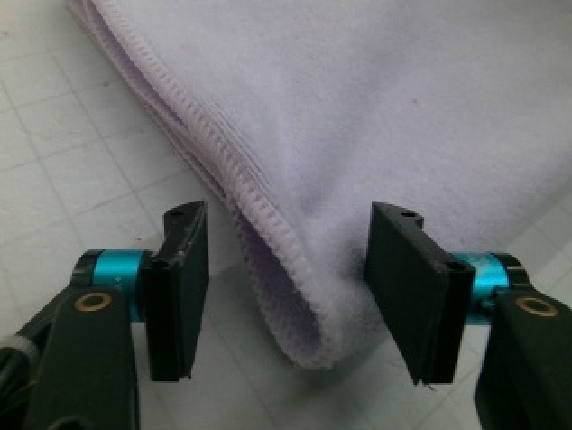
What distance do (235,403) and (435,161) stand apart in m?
0.108

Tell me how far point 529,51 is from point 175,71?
0.654ft

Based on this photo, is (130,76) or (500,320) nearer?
(500,320)

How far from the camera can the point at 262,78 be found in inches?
5.75

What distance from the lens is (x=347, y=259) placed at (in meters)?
0.101

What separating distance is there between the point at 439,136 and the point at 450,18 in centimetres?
9.4

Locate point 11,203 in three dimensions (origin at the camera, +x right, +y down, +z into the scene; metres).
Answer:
(-0.078, -0.003, 0.104)

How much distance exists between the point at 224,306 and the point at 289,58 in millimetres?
108

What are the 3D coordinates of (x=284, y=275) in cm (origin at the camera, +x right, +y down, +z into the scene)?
(-0.1, 1.4, 9.0)

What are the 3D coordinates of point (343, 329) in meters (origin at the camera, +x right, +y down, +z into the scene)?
(0.013, 0.025, 0.088)

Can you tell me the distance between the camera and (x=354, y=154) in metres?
0.138

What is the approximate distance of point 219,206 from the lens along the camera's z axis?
108 millimetres

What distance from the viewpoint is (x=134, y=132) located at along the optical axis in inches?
5.06

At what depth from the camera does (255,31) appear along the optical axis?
16.6 centimetres

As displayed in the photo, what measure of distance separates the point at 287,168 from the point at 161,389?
68 mm

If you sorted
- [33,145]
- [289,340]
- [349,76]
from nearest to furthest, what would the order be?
[289,340]
[33,145]
[349,76]

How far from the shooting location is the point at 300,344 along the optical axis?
89mm

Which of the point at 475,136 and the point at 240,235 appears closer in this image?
the point at 240,235

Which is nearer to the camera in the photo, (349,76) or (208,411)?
(208,411)

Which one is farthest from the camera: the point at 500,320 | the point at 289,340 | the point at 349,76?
the point at 349,76

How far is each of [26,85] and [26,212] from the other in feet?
0.172

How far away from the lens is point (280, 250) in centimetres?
8.4

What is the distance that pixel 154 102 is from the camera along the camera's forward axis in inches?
4.41
